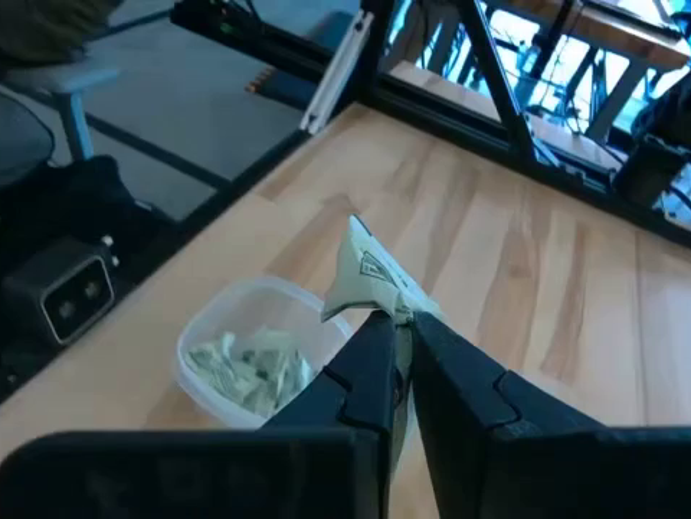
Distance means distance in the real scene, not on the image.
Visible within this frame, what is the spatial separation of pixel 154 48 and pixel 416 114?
7.237 feet

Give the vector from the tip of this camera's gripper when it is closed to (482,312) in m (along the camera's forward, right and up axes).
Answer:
(0.279, 0.100, -0.025)

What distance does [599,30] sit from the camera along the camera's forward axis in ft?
3.981

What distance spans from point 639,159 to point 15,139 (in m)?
0.729

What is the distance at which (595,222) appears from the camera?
1.729 feet

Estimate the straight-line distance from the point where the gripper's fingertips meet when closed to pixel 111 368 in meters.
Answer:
0.243

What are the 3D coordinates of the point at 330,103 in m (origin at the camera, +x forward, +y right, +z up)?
(0.537, -0.016, 0.178)

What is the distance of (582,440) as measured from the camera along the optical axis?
0.037m

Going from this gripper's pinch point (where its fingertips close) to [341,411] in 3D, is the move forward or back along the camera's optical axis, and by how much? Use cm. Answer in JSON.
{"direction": "back", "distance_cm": 4.6}

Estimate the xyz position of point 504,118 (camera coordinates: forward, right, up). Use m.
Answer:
(0.535, 0.185, 0.163)

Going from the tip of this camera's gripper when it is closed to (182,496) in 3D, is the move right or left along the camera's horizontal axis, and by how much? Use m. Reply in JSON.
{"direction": "left", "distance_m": 0.029}

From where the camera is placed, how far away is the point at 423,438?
9.2 centimetres

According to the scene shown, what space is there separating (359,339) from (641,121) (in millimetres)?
566

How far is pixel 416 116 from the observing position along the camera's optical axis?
1.929ft

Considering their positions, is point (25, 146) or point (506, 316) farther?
point (25, 146)

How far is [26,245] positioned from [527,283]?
52.3 centimetres

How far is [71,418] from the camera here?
264 mm

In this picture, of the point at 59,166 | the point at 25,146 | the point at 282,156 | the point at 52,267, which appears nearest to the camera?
the point at 52,267

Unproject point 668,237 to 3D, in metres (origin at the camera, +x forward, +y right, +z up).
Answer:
(0.533, 0.381, 0.026)

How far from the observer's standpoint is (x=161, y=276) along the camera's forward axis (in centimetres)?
34.7

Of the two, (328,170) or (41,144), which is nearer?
(328,170)

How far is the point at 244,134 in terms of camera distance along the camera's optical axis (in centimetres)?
193.7

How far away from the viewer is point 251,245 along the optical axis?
15.25 inches

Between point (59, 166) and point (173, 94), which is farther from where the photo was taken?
point (173, 94)

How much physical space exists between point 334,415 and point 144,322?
287 mm

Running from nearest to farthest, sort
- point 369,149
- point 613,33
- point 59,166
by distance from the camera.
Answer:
point 369,149 < point 59,166 < point 613,33

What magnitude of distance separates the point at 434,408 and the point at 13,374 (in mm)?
284
